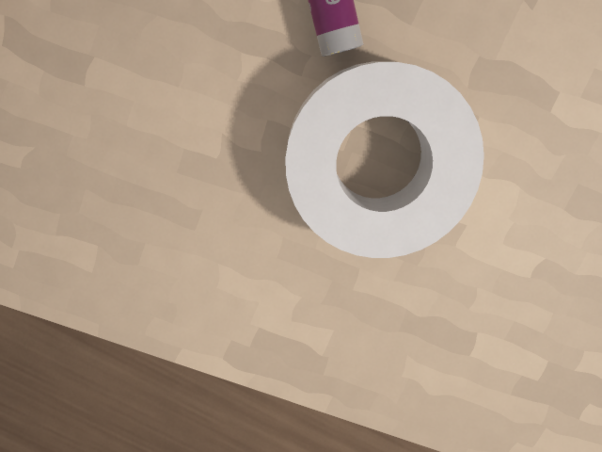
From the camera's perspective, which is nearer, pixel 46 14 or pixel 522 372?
pixel 46 14

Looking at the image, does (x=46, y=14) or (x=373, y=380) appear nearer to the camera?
(x=46, y=14)

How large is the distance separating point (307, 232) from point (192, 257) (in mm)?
45

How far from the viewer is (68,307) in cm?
22.0

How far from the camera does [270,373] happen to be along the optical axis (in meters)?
0.228

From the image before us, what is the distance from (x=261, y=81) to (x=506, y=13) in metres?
0.086

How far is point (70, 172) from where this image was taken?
0.669ft

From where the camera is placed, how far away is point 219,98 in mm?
196

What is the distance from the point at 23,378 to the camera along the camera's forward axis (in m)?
0.231

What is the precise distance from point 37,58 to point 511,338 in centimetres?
20.6

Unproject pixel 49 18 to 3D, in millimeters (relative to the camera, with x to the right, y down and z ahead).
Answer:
(-85, -70, 188)

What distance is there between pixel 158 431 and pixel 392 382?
0.335ft

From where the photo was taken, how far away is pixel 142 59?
0.192 meters

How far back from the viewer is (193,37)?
190 millimetres

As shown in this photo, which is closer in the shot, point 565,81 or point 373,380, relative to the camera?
point 565,81

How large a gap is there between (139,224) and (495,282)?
0.138 m

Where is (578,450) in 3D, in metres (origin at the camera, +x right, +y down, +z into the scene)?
(0.119, 0.096, 0.238)

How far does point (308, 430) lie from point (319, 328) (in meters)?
0.050

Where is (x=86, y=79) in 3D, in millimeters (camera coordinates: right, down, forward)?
(-75, -51, 194)

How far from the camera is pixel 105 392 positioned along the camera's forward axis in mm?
232

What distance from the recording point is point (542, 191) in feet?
0.673
